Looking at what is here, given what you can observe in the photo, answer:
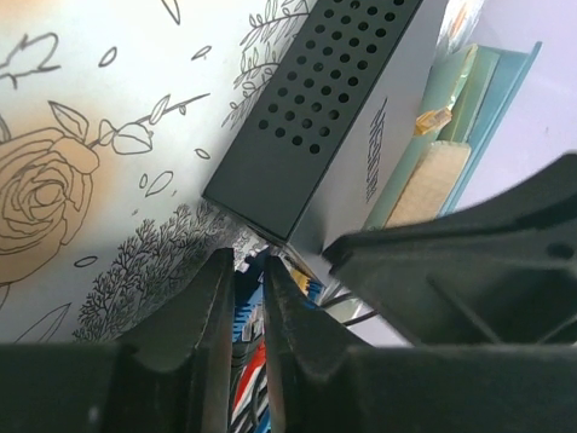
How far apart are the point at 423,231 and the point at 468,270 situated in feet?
0.072

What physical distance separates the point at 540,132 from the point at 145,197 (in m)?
0.732

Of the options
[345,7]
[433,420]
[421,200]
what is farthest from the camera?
[421,200]

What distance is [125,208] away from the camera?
91 mm

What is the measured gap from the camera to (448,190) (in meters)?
0.418

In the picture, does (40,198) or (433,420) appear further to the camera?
(40,198)

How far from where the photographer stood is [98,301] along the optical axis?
99 mm

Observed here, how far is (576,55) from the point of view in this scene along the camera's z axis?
0.669 meters

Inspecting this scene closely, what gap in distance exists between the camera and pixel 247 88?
0.376 ft

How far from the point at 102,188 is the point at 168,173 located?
2.1 centimetres

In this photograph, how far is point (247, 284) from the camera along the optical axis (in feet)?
0.490

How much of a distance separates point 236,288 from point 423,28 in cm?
9.7

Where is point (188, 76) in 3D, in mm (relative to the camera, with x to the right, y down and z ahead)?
(-19, -27, 89)

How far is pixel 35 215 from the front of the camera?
7.0 cm

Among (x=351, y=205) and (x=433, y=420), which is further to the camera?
(x=351, y=205)

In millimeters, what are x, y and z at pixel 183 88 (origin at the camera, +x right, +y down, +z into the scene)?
(-20, -25, 90)

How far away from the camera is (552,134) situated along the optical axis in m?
0.701

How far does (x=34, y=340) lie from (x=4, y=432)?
0.211ft

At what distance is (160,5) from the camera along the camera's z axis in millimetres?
73

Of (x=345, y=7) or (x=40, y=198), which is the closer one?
(x=40, y=198)

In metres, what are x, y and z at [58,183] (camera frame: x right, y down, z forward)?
(-0.036, -0.005, 0.071)

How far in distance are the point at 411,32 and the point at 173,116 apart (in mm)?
74

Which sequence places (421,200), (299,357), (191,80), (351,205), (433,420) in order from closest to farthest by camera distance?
(433,420)
(299,357)
(191,80)
(351,205)
(421,200)
